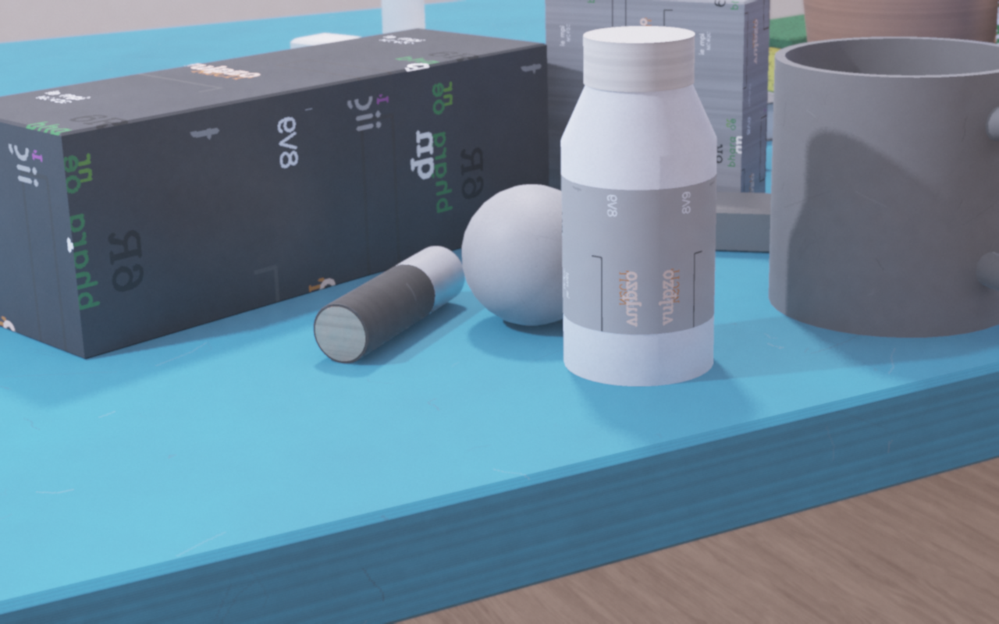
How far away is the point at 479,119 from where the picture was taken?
58.9 cm

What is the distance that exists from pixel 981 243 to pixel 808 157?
0.056m

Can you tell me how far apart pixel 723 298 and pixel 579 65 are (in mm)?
133

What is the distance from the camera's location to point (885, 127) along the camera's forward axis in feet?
1.554

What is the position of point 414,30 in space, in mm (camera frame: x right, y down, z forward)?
(-33, -110, 646)

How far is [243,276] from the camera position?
1.725 ft

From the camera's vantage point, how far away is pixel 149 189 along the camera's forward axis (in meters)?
0.493

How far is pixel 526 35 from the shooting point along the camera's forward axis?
3.568 feet

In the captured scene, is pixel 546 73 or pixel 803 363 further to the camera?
pixel 546 73

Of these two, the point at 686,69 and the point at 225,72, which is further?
the point at 225,72

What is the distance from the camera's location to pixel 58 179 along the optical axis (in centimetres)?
47.5

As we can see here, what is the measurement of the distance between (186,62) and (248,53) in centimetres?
4.6

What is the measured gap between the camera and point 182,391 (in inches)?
18.20

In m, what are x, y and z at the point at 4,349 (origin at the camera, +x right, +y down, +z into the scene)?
(-0.149, 0.011, 0.500)

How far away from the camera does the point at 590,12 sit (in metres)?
0.614

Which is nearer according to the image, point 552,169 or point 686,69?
point 686,69

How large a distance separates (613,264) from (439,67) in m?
0.150
